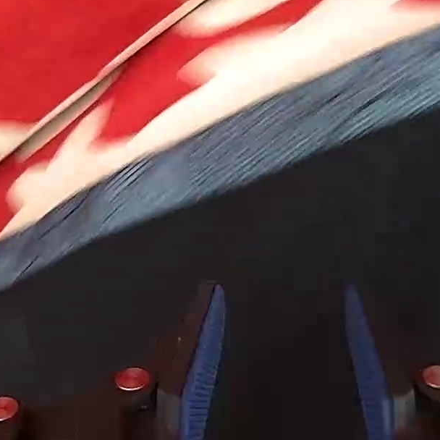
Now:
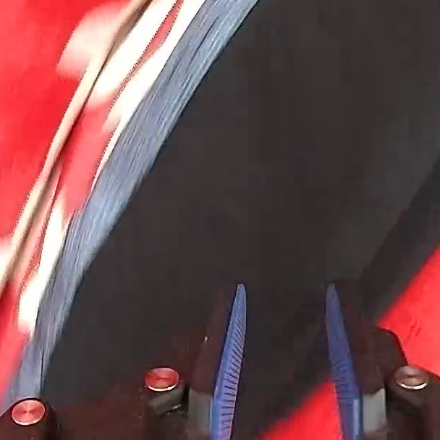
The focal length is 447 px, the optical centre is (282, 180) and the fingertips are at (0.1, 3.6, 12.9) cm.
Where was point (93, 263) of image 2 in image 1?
[125, 231]
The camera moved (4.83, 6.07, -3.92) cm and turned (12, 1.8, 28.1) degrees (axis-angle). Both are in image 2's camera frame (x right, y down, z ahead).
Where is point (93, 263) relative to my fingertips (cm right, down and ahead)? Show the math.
In image 1: (125, 231)
Lens distortion: noticeable, but triangulation still works here
Corrected for the turn = (125, 231) rotated by (-12, -1.8, -28.1) degrees = (168, 406)
Disparity in y = 406 - 263 = 143 px
Pixels from centre = 406 - 180 = 226 px
Depth = (focal length × move down - pixels from centre × move ahead) / disparity = (447 × 6.07 - 226 × (-3.92)) / 143 = (2713.29 - (-885.92)) / 143 = 3599.21 / 143 = 25.2 cm
Right of the camera ≈ -11.5 cm
Down from the camera ≈ 5.1 cm
Offset = (right, down, depth) - fingertips = (-11.5, 5.1, 25.2) - (0.1, 3.6, 12.9) = (-11.6, 1.5, 12.3) cm
If I closed now, would that point be between the fingertips? no
